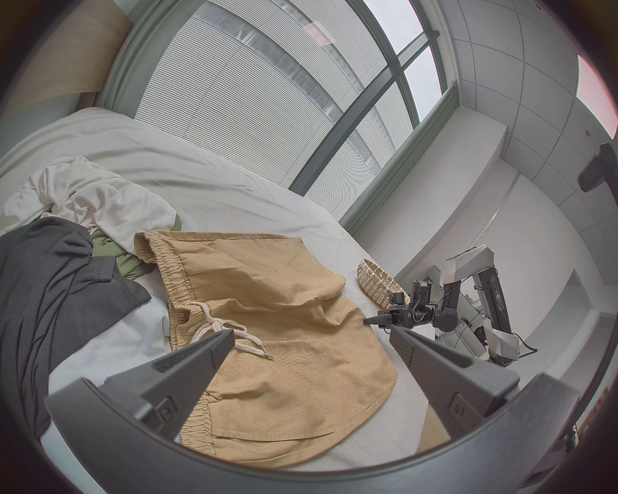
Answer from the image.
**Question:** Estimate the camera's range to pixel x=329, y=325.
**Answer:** 32.4 centimeters

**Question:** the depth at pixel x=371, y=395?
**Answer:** 23.0 centimeters

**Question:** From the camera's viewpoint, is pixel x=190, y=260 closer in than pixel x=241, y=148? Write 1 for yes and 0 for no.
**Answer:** 1

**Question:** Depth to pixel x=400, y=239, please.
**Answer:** 185.3 centimeters

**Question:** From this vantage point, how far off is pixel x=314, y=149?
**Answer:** 133.7 centimeters

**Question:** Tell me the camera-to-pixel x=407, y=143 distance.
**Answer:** 157.7 centimeters

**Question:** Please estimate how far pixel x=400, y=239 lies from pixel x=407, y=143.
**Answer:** 114.8 centimeters

